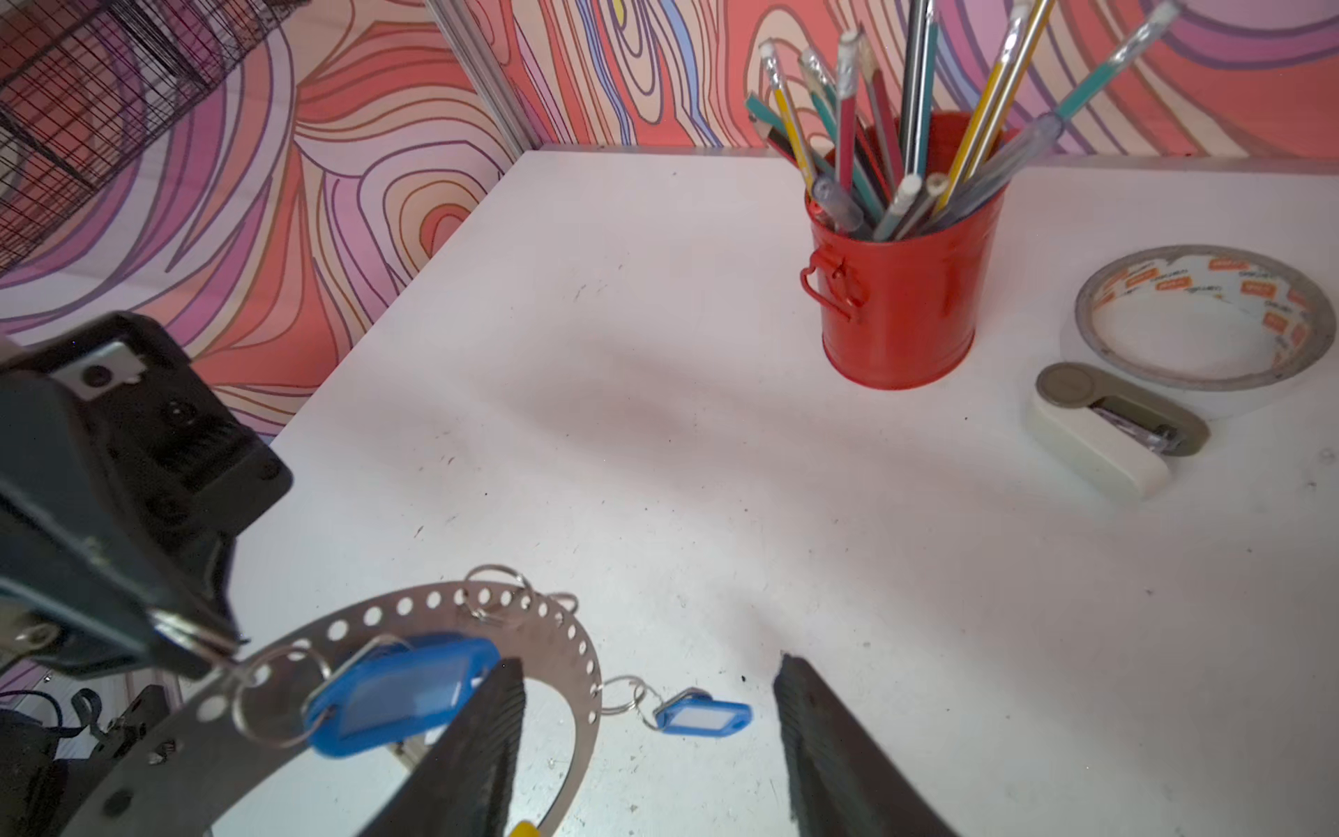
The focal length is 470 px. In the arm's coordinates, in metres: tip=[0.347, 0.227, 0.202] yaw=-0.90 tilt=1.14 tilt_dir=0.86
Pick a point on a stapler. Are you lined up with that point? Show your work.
Stapler: at (1109, 434)
Going straight down, the gripper lands at: (777, 742)
Gap right in the image ≈ 0.182 m
Gap up in the image ≈ 0.110 m
Image right, in the arm's axes = (cos(yaw), sin(yaw)) = (cos(-0.90), sin(-0.90)) = (0.622, -0.783)
Image up, in the arm's axes = (-sin(yaw), cos(yaw)) = (0.783, 0.622)
Move = gap right * image right + gap up * image up = 0.182 * (0.622, -0.783) + 0.110 * (0.783, 0.622) = (0.199, -0.074) m
Goal = tip + move = (0.347, 0.227) + (0.199, -0.074) = (0.546, 0.153) m
Length of the move = sqrt(0.199^2 + (-0.074)^2) = 0.212 m
Lined up (within 0.02 m)? 0.212 >= 0.02, so no
